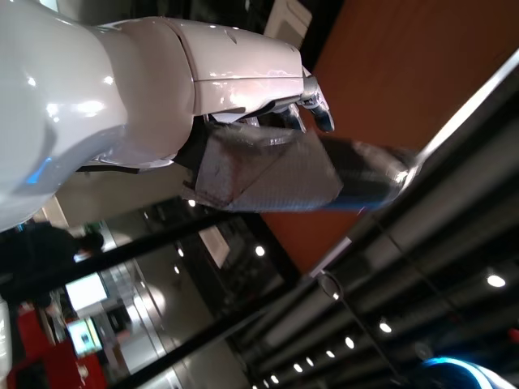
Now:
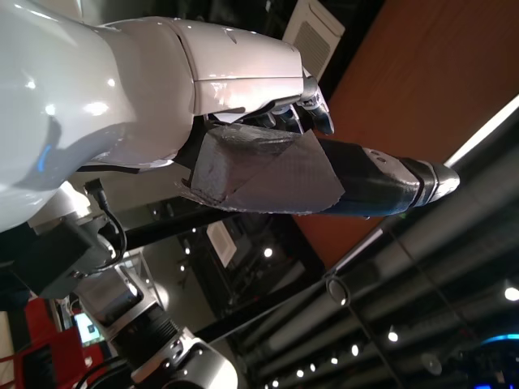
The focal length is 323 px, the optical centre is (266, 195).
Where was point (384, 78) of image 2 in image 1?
[338, 96]
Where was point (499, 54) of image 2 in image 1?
[436, 79]
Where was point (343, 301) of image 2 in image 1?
[335, 296]
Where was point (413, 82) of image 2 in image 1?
[364, 101]
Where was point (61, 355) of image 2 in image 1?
[55, 368]
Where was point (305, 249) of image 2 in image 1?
[280, 258]
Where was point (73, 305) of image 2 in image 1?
[66, 317]
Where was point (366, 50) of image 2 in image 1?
[320, 69]
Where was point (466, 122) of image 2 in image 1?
[412, 142]
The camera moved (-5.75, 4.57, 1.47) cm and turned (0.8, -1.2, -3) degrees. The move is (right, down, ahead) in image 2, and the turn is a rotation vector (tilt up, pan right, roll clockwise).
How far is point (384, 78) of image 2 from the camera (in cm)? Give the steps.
In image 1: (338, 96)
Lens distortion: small
Corrected for the turn = (338, 96) rotated by (-0.8, 1.2, 3) degrees = (350, 105)
Shift in x = 350 - 384 = -34 px
Pixels from centre = 350 - 266 = 84 px
Depth = (focal length * move right - pixels from centre * move ahead) / shift = (323 * (-5.75) - 84 * 1.47) / (-34) = (-1857.25 - 123.48) / (-34) = -1980.73 / (-34) = 58.3 cm
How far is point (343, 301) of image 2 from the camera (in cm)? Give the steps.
In image 1: (335, 296)
Lens distortion: small
Corrected for the turn = (335, 296) rotated by (-0.8, 1.2, 3) degrees = (337, 305)
Shift in x = 337 - 343 = -6 px, too small to triangulate
Depth by eye: about 372.7 cm
